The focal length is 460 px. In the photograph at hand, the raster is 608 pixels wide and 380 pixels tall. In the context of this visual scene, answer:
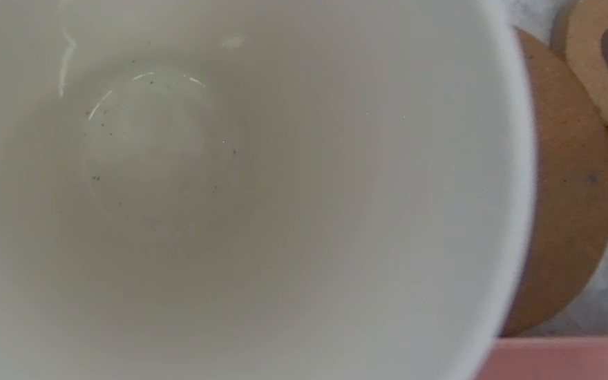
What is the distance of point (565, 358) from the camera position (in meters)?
0.20

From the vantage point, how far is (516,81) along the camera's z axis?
0.212 ft

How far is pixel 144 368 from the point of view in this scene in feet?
0.26

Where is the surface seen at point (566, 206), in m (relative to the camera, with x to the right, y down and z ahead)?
(0.085, 0.003, 0.199)

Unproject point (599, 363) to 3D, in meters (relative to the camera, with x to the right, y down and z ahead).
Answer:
(0.092, 0.052, 0.203)

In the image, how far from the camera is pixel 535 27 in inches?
8.50

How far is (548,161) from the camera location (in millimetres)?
198

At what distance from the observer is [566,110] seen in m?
0.20

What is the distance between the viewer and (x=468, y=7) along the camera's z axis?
0.06 m

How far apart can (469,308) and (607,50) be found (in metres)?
0.19

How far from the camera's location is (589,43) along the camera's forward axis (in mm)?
213

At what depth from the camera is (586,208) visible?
20.1cm

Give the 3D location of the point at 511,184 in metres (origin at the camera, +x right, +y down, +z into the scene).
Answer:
(0.023, -0.001, 0.065)
